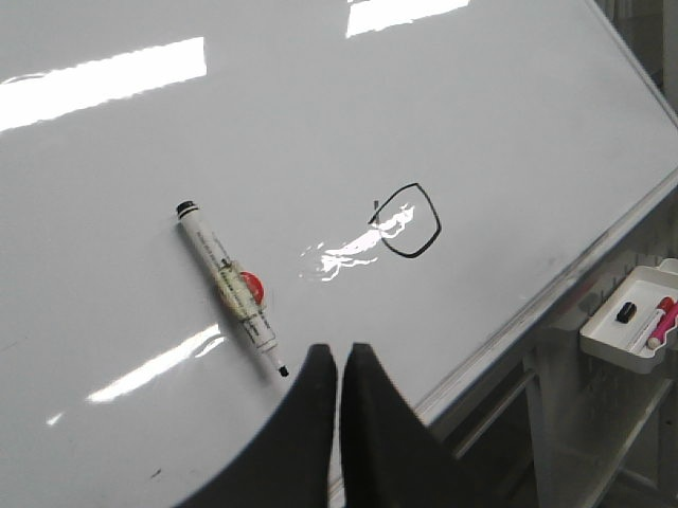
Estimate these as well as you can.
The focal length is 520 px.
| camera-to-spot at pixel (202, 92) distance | 40.6 cm |
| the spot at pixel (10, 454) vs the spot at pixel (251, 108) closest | The spot at pixel (10, 454) |
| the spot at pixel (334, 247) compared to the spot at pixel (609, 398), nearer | The spot at pixel (334, 247) |
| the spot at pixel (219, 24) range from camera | 43.2 cm |
